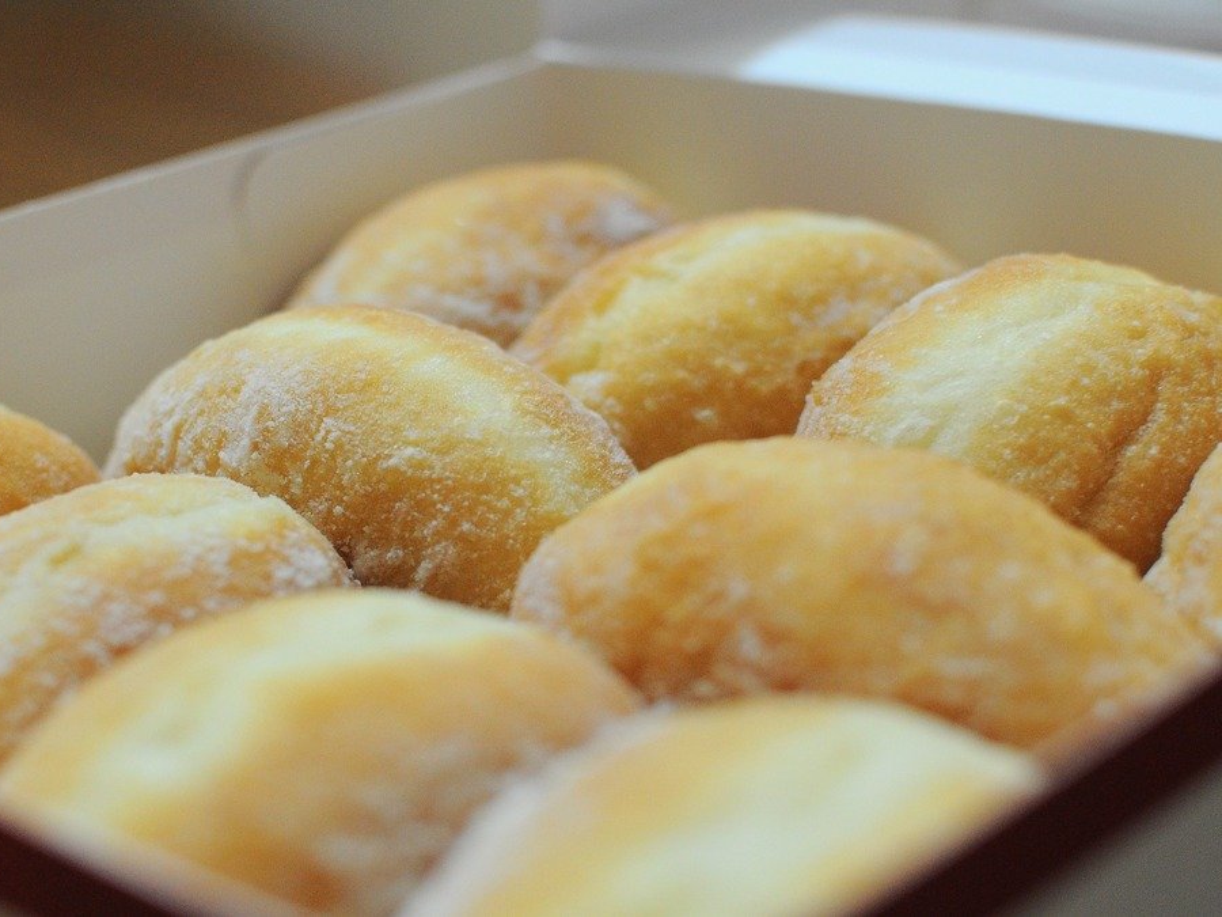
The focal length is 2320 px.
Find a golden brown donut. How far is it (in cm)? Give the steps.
Position in the image: (861, 590)
Endpoints: (543, 545), (1203, 643)
Span in the image = sqrt((1203 - 543)**2 + (643 - 545)**2) = 667 px
Real span ~ 8.5 cm
Depth = focal length * real span / span in the image = 2320 * 8.5 / 667 = 29.6 cm
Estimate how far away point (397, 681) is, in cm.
27.2
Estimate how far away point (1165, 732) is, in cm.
24.7
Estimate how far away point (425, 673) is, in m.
0.28
